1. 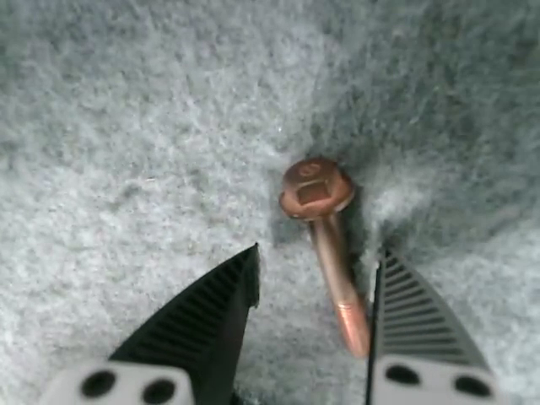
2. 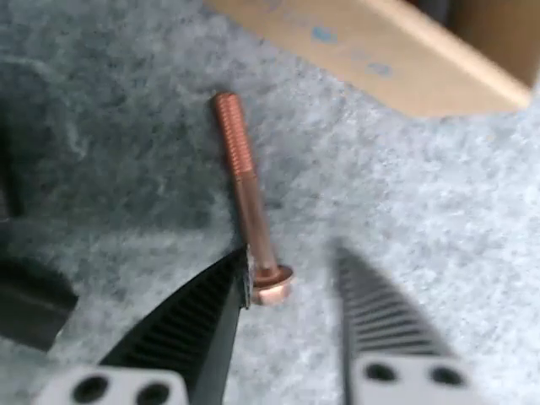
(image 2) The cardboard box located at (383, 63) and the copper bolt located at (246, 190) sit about 6.0 centimeters from each other.
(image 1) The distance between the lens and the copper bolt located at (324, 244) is 11.8 centimeters.
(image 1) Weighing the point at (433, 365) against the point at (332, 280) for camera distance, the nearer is the point at (433, 365).
